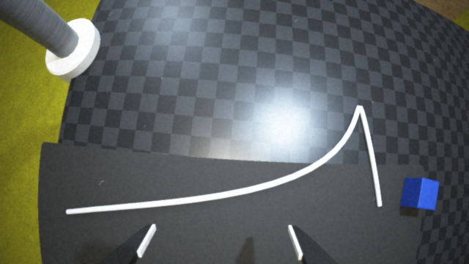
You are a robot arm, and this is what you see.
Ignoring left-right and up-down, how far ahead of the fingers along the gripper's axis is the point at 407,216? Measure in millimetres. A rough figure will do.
67 millimeters.
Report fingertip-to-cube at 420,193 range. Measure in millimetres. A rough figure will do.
233 millimeters.
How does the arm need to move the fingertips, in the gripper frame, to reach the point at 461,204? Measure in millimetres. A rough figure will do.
384 millimeters to the right, 61 millimeters down, 69 millimeters forward.
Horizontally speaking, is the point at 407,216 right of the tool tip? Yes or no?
Yes.
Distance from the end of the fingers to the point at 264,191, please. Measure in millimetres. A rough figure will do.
90 millimeters.
